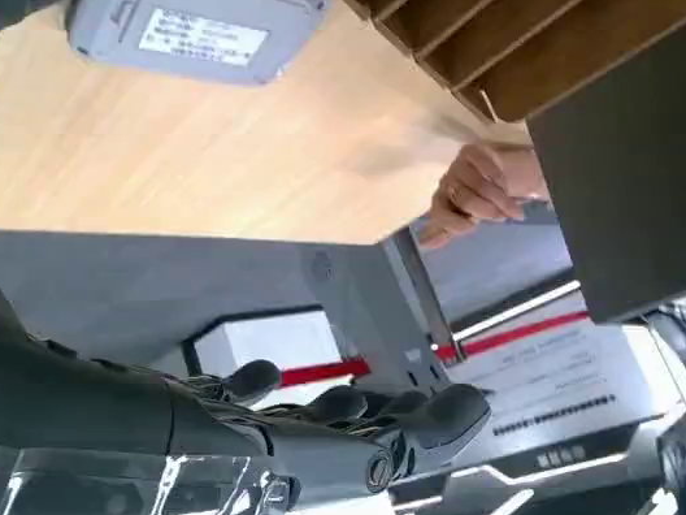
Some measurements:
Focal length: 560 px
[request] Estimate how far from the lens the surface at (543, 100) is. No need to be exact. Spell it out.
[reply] Two hundred fifty-five millimetres
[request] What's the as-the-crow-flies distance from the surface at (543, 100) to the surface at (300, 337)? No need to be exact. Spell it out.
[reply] Three thousand three hundred sixty-eight millimetres
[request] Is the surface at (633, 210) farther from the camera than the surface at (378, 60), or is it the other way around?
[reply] The surface at (378, 60)
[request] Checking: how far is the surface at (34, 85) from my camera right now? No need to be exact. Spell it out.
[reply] Three hundred twenty-one millimetres
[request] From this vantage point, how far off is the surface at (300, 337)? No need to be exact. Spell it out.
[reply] Three thousand five hundred fifty-four millimetres
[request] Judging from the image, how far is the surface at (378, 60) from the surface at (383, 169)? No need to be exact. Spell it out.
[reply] Two hundred seven millimetres
